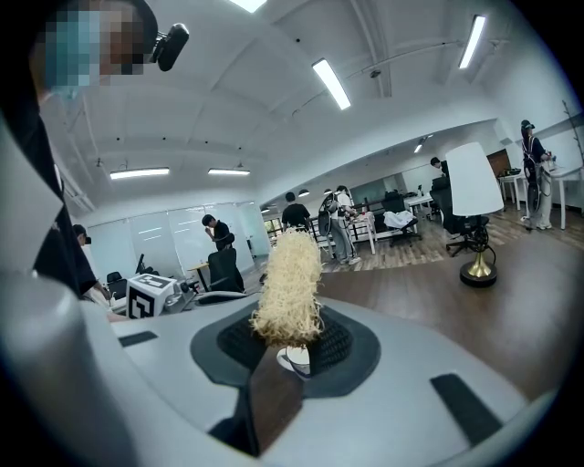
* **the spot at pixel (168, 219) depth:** 10 feet
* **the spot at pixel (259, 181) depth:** 18 feet
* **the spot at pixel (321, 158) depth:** 12 feet
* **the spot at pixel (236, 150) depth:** 12 feet
